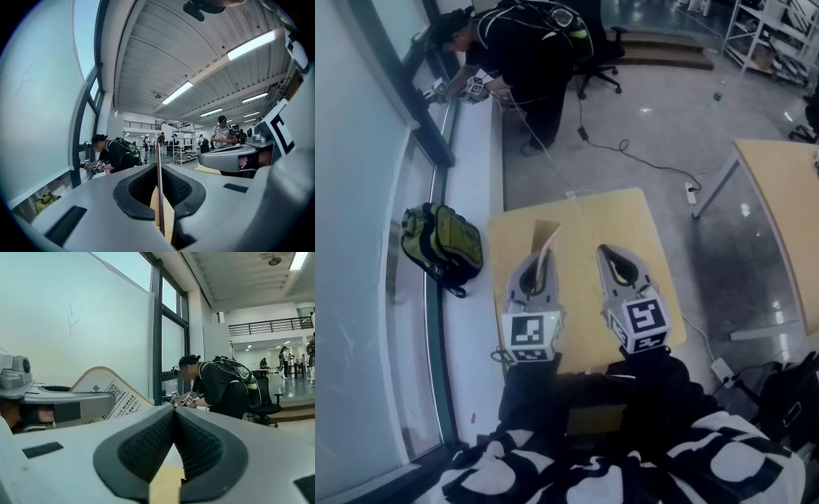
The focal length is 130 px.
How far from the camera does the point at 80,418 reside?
4.74 inches

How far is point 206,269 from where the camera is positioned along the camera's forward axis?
5.160 ft

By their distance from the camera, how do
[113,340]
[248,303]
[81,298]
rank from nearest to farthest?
[81,298], [113,340], [248,303]

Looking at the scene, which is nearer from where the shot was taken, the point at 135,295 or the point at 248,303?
the point at 135,295

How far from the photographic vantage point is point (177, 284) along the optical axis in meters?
1.730

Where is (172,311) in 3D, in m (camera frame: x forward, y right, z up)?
(1.545, 0.185, 0.888)

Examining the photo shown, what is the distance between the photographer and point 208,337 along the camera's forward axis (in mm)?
1856

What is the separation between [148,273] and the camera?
1238 millimetres

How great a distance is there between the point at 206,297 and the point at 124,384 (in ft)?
9.642

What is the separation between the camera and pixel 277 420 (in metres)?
1.724

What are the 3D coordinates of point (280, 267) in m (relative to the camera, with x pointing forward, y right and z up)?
(1.045, 2.161, 1.823)

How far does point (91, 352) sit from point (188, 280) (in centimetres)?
183.7

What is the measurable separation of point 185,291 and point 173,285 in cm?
39.4

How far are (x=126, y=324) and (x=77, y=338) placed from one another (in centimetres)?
46.0

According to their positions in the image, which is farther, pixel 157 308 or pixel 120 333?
pixel 157 308

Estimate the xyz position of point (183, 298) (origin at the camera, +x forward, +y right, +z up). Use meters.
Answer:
(1.979, 0.447, 1.427)

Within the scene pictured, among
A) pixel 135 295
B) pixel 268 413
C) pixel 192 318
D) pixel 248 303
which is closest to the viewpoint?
pixel 135 295

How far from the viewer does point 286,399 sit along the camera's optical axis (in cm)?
202.3

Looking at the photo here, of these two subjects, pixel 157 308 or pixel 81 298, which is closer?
pixel 81 298

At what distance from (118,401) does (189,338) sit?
2039 mm

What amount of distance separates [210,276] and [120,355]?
2.232m

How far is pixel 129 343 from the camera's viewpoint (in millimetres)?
1105

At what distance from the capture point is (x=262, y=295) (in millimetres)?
1939
